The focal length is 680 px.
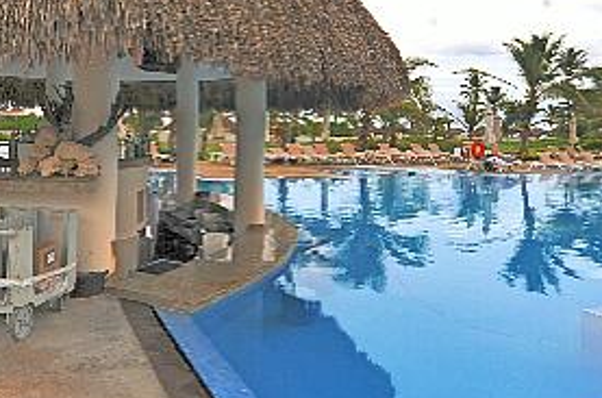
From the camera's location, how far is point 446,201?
64.8 feet

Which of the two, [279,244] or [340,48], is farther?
[279,244]

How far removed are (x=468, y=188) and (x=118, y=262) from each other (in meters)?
17.1

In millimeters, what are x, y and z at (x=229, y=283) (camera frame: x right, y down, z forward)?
(-852, 952, 7962)

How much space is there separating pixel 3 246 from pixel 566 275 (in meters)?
8.38

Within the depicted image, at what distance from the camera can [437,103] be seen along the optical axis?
43506 millimetres

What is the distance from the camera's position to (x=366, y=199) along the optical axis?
20.0 m

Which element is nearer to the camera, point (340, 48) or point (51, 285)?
point (51, 285)

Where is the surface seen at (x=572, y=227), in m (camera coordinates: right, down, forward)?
(5.89, 0.53, 15.80)

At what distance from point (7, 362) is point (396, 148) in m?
30.2

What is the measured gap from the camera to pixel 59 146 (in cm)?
682

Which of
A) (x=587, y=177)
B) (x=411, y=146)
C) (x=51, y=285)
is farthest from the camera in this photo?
(x=411, y=146)

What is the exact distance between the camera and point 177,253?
974cm

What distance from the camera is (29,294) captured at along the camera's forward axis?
17.9 ft

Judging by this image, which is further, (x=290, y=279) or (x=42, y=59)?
(x=290, y=279)

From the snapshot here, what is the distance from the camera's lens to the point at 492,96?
42419 millimetres

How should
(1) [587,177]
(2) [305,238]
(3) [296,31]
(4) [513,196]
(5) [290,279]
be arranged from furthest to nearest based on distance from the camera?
1. (1) [587,177]
2. (4) [513,196]
3. (2) [305,238]
4. (5) [290,279]
5. (3) [296,31]

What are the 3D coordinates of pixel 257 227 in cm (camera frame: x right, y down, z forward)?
(-76, 44, 1155)

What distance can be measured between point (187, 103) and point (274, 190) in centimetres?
905

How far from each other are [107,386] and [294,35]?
167 inches

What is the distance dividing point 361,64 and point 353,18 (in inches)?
33.6

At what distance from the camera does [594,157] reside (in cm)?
3166

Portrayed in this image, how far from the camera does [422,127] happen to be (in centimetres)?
4378
